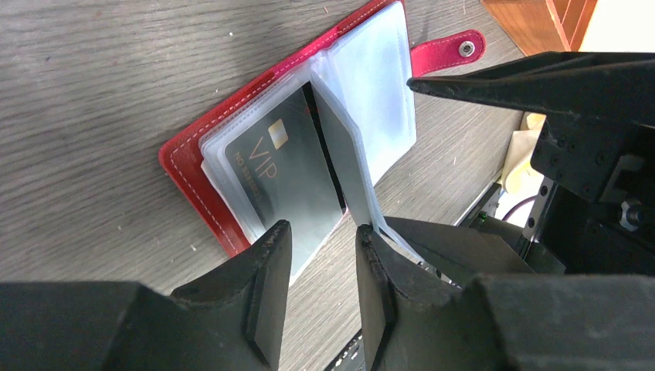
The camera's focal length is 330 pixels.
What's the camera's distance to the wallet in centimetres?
14.5 cm.

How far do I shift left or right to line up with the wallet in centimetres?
Close to 1.6 cm to the left.

